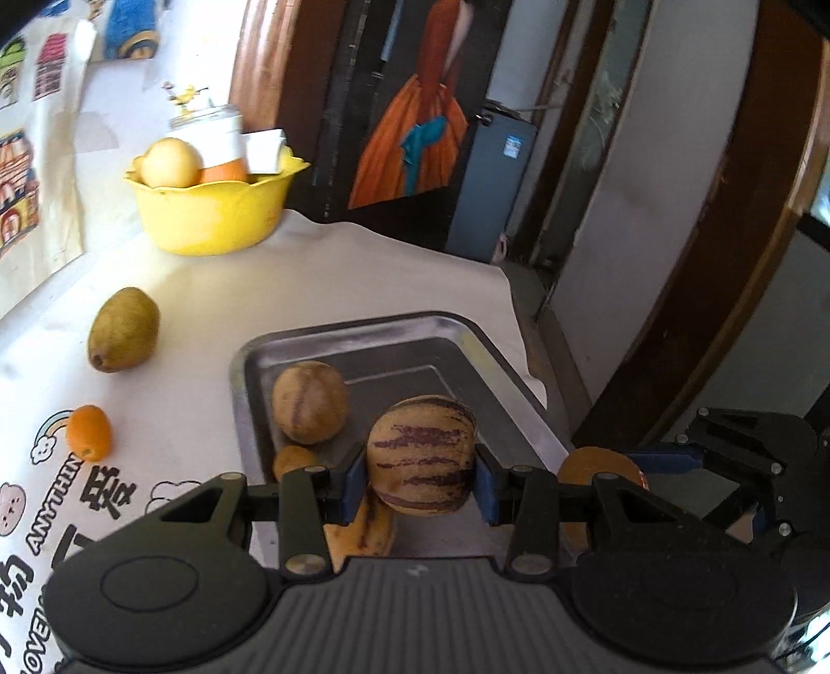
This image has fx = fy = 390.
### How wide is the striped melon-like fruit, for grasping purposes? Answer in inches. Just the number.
1.5

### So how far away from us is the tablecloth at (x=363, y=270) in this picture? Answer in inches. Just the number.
16.4

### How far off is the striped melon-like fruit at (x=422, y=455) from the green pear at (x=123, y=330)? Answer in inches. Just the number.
8.8

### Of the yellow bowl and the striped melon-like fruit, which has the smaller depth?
striped melon-like fruit

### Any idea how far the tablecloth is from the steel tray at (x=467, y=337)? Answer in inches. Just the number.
6.3

